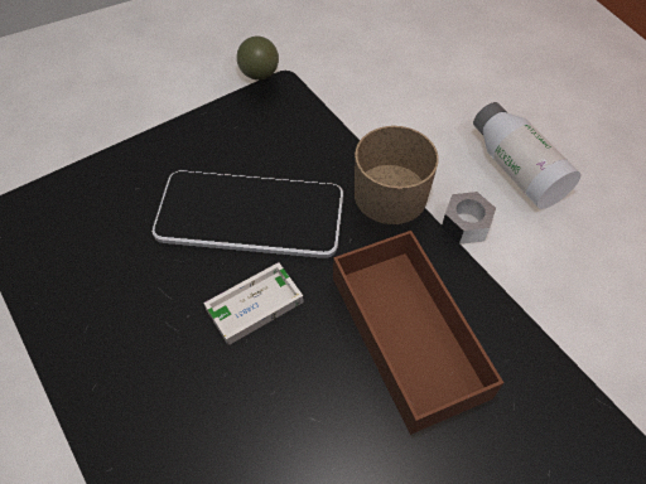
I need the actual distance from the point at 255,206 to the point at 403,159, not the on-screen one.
140 mm
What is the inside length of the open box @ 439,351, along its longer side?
134 mm
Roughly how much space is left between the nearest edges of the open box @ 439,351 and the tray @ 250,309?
30 mm
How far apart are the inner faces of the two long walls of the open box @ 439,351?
63 mm
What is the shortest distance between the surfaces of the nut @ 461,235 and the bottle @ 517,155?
36 mm
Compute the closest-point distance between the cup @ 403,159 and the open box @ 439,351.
28 mm
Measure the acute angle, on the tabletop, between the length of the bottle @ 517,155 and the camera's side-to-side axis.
62 degrees
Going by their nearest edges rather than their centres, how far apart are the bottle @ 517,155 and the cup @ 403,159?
63 mm
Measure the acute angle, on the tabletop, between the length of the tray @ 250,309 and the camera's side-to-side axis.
33 degrees
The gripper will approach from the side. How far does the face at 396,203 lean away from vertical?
2 degrees
